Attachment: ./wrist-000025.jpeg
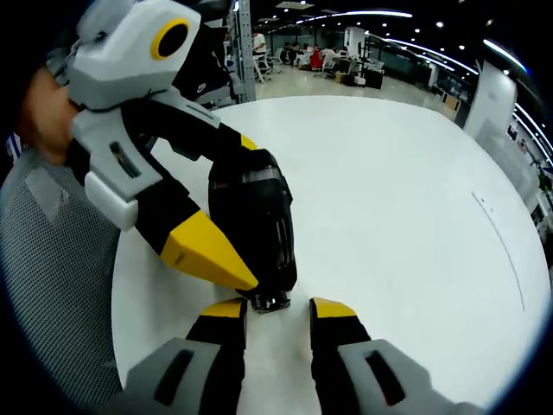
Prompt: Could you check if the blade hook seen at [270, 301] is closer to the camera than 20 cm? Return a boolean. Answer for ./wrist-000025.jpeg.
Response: true

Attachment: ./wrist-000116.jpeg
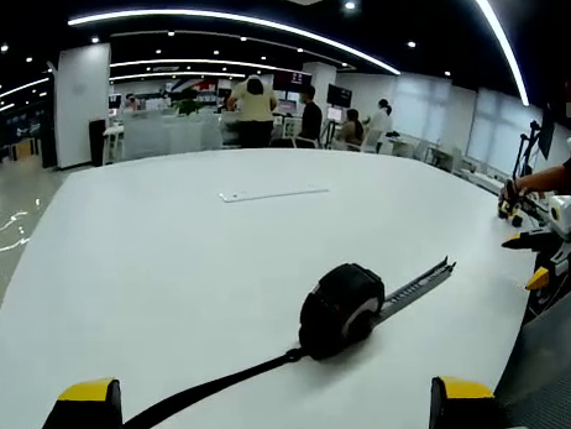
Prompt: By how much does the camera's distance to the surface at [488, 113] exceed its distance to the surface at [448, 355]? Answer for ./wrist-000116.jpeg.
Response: ~414.8 cm

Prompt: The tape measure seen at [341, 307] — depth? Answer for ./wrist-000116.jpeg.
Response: ~20.5 cm

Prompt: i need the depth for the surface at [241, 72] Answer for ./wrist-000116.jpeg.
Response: ~663.0 cm

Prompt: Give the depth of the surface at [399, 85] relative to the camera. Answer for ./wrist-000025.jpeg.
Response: ~357.7 cm

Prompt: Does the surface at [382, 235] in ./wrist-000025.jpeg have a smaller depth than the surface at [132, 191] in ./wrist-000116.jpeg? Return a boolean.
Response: true

